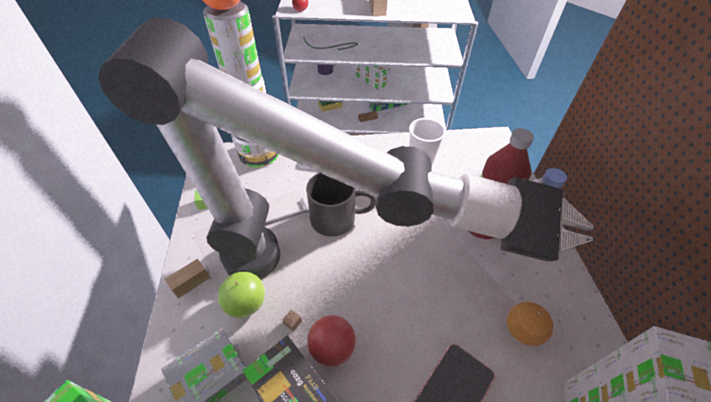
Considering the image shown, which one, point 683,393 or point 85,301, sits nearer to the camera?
point 683,393

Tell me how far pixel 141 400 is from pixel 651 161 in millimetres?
873

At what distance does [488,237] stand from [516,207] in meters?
0.212

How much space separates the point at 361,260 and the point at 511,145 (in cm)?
29.6

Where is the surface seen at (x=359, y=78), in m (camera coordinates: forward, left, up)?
(1.606, -0.016, 0.520)

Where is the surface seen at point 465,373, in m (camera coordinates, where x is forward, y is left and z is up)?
(0.520, -0.151, -0.236)

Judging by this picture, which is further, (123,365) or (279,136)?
(123,365)

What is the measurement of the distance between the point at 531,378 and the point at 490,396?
67 millimetres

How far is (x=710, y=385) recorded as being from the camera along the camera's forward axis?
33.3 cm

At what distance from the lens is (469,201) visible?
0.463 metres

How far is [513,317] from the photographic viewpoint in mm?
537

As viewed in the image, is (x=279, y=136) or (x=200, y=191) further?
(x=200, y=191)

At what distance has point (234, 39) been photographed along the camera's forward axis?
57.9 centimetres

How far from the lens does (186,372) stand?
1.626ft

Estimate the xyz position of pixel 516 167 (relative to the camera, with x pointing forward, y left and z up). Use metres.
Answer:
(0.551, -0.234, 0.049)

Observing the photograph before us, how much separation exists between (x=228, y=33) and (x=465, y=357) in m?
0.586

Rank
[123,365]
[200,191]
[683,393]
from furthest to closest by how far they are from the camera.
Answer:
[123,365] → [200,191] → [683,393]

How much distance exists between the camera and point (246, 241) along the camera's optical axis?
530mm

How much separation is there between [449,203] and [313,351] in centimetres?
25.9

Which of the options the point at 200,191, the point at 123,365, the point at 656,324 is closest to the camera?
the point at 200,191

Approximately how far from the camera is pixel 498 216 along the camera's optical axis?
467 mm

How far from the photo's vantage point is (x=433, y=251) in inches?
25.77

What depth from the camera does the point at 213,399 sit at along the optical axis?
0.489 m
